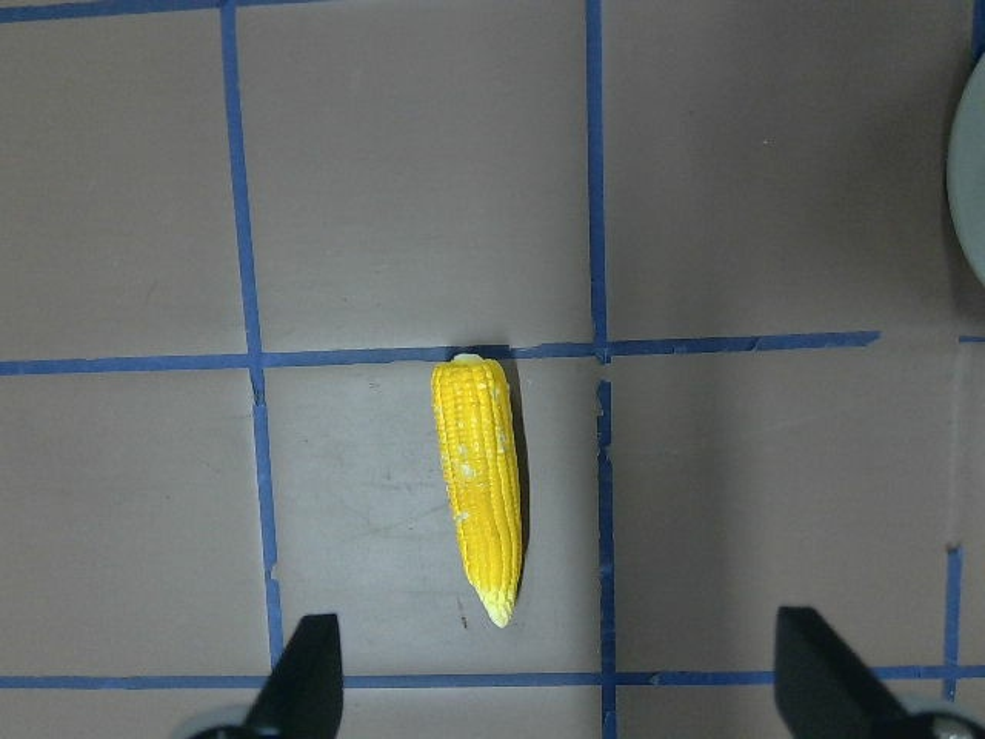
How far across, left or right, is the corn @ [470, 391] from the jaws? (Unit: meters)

0.031 meters left.

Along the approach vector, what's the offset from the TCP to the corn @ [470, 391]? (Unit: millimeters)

~291 millimeters.

